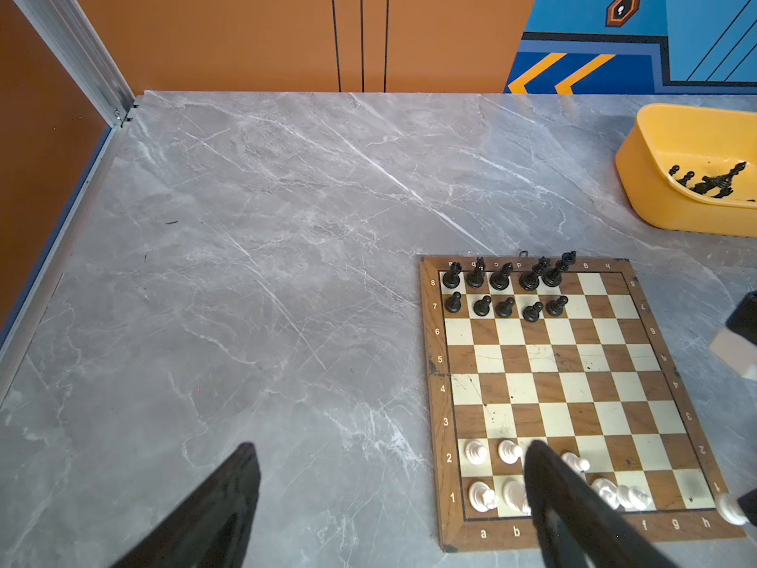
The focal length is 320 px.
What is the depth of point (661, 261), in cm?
38.5
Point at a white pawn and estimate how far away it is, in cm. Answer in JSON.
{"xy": [510, 450], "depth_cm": 25.4}
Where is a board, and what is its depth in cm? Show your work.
Location: (573, 381)
Edge pixels: (429, 404), (686, 391)
Size in pixels = sqrt((686 - 429)^2 + (404 - 391)^2) = 257 px
Actual size ≈ 24.1 cm
Depth = focal length * actual size / size in pixels = 320 * 24.1 / 257 = 30.0 cm
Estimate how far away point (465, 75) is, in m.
0.518
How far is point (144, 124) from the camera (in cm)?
44.4
